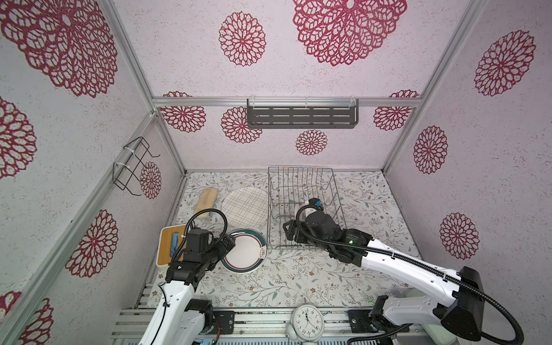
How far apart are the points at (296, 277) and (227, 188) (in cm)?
58.2
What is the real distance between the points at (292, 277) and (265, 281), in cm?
10.8
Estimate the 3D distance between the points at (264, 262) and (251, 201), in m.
0.333
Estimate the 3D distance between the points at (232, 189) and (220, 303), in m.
0.554
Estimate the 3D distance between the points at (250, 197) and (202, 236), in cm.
50.6
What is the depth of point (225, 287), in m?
0.836
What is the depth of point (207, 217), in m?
1.009
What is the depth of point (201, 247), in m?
0.622
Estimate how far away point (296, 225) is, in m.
0.676
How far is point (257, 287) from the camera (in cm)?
83.6
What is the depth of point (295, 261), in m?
0.905
